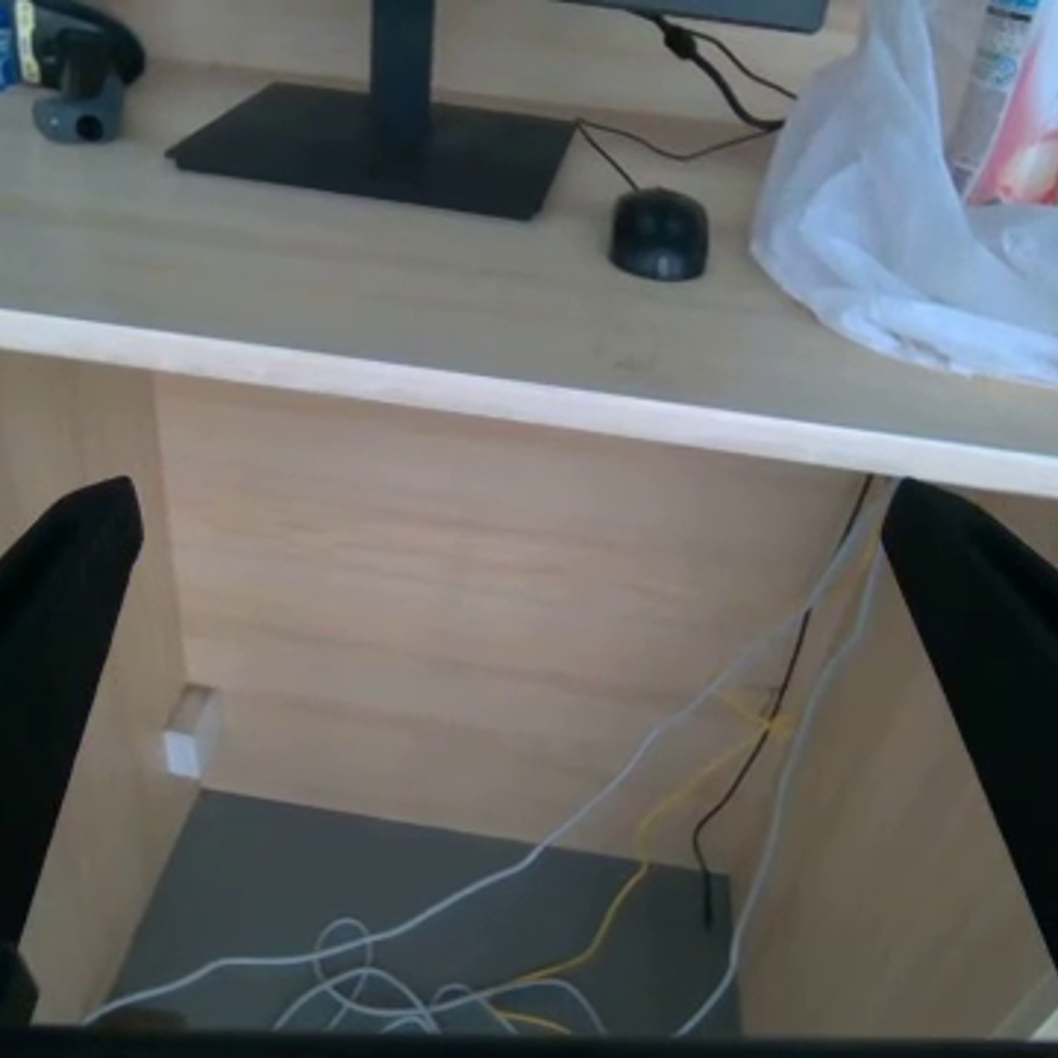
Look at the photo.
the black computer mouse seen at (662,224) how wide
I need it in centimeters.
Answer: 4.9
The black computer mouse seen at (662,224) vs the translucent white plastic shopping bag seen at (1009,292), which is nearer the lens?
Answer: translucent white plastic shopping bag
